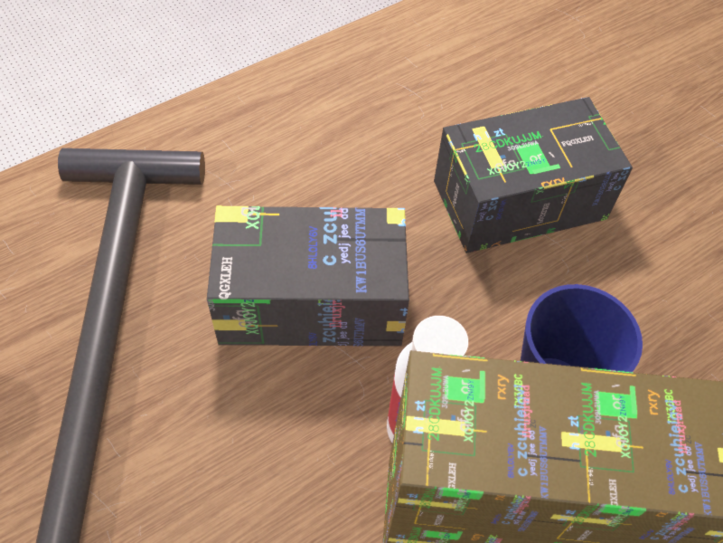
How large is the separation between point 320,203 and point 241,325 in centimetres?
14.1

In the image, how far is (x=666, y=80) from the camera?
73.4cm

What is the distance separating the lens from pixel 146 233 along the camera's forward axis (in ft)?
2.05

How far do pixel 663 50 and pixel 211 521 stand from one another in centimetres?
58.1

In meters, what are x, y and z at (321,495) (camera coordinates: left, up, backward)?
(0.026, -0.145, -0.520)

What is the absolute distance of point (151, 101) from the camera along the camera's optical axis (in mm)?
1791

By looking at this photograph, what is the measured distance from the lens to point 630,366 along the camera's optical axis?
485mm

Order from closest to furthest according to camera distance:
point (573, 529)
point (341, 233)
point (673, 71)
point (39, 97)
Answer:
point (573, 529), point (341, 233), point (673, 71), point (39, 97)

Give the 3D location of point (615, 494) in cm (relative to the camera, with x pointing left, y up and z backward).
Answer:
(-11.4, -10.0, -36.0)

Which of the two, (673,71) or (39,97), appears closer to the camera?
(673,71)

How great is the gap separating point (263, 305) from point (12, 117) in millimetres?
1455

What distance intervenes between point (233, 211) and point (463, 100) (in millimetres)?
260

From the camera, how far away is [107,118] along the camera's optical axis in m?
1.76

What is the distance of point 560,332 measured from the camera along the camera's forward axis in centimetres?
55.0

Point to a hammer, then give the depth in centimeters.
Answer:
(102, 318), 55.5 centimeters

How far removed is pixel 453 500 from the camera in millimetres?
370

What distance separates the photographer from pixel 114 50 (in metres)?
1.87

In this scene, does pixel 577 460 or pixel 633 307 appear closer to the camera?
pixel 577 460
